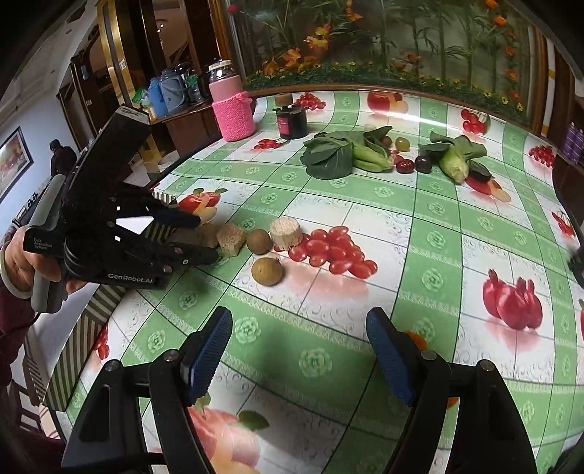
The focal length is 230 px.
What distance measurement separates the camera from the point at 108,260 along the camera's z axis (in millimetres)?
105

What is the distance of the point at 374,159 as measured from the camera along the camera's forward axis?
0.876 feet

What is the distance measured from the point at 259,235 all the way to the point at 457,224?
0.696 ft

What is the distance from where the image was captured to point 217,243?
0.719 ft

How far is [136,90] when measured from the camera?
114.6 cm

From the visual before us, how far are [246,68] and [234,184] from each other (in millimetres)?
1317

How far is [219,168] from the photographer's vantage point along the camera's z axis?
355mm

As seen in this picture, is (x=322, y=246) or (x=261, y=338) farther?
(x=322, y=246)

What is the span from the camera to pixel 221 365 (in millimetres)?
145

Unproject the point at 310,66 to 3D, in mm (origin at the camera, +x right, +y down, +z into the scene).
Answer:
(68, -1013, 924)

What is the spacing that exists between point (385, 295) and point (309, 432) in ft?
0.383

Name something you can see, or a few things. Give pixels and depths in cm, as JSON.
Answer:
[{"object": "cube", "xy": [209, 233], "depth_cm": 21.6}]

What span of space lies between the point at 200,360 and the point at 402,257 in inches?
6.97

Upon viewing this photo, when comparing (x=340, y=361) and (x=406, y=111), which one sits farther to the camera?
(x=406, y=111)

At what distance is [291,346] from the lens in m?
0.151

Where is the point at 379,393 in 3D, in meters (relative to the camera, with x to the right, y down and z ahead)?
(0.054, 0.094, 0.119)

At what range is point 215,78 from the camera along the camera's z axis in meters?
0.336

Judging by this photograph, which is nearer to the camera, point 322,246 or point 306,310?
point 306,310
